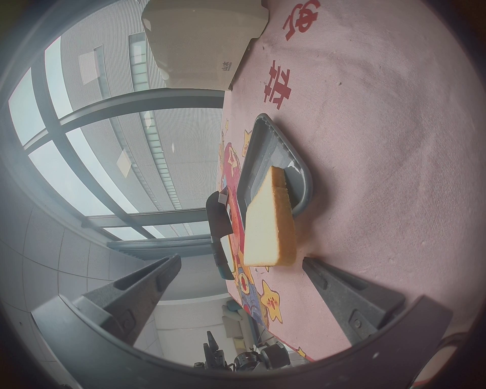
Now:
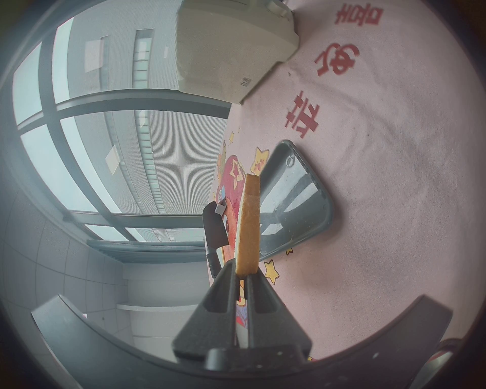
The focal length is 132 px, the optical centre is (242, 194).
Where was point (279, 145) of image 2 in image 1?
[256, 122]
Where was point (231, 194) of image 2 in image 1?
[230, 182]
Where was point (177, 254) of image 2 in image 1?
[195, 247]
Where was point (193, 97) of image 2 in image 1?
[190, 91]
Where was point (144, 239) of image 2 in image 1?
[163, 235]
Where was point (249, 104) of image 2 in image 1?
[236, 88]
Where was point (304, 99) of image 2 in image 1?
[276, 68]
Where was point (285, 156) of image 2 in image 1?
[265, 132]
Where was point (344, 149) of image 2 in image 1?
[318, 109]
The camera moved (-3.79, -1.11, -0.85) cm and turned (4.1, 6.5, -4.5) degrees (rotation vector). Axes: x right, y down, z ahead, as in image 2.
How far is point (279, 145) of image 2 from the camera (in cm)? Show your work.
Match in image 1: (256, 122)
Lens distortion: too large to triangulate
Depth by eye ≈ 14.9 cm
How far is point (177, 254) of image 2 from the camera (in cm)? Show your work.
Match in image 1: (195, 247)
Lens distortion: too large to triangulate
Depth by eye ≈ 207.7 cm
